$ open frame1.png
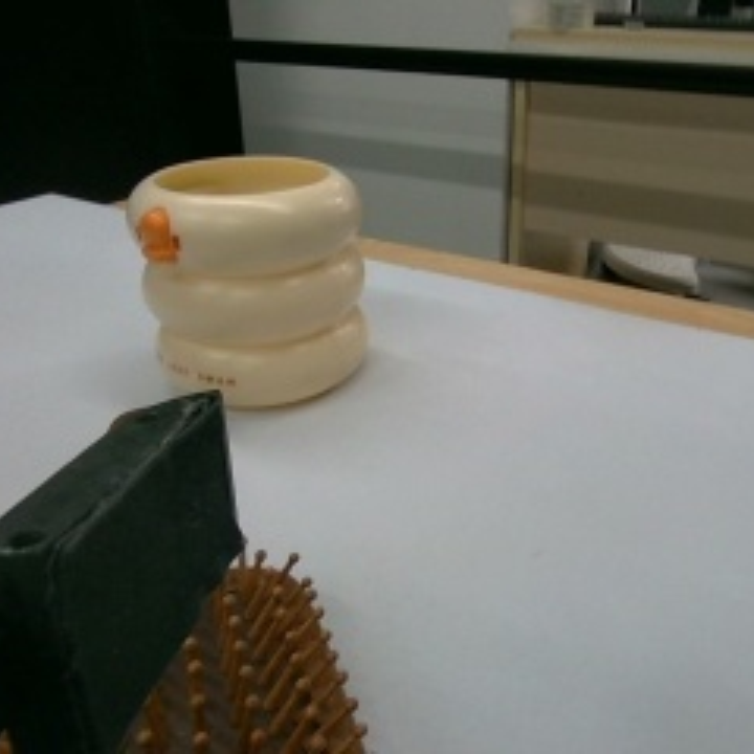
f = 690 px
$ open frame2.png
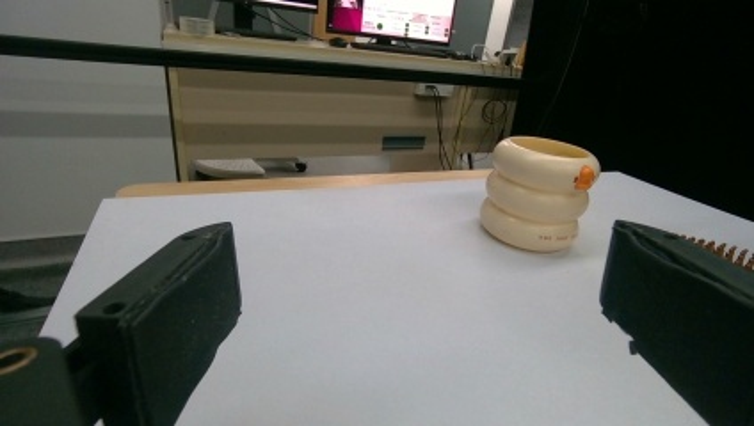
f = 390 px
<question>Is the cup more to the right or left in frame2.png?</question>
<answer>right</answer>
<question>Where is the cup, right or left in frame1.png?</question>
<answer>left</answer>
